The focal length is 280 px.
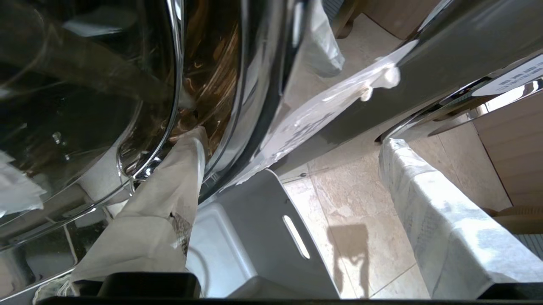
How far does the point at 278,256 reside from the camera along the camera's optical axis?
507 mm

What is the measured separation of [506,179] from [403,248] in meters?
0.675

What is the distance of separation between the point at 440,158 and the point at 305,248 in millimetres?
872

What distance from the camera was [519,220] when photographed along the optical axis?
691 mm

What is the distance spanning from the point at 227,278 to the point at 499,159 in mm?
1216

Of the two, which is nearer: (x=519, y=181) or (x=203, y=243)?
(x=203, y=243)

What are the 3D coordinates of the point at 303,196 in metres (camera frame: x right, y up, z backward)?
(0.080, -0.102, -0.745)

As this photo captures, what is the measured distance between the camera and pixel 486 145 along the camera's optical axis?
118.2 cm

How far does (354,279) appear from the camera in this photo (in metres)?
0.744

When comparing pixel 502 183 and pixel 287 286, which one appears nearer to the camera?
pixel 287 286

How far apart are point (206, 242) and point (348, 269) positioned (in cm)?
39.0

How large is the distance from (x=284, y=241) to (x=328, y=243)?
316 mm

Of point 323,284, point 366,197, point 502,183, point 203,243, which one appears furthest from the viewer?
point 502,183

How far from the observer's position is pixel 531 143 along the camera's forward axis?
104.8 centimetres

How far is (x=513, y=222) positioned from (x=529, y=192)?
55.5cm

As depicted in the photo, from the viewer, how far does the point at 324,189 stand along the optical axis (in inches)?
30.80

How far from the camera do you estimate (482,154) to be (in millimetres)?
1191

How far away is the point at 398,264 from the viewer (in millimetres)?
822

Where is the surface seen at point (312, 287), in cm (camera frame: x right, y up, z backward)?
(6.4, -20.9, -44.5)

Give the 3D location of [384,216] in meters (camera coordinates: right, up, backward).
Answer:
(0.343, -0.179, -0.852)

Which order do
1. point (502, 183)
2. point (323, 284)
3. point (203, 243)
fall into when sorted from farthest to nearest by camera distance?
point (502, 183), point (203, 243), point (323, 284)

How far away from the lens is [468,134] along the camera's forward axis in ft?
3.898
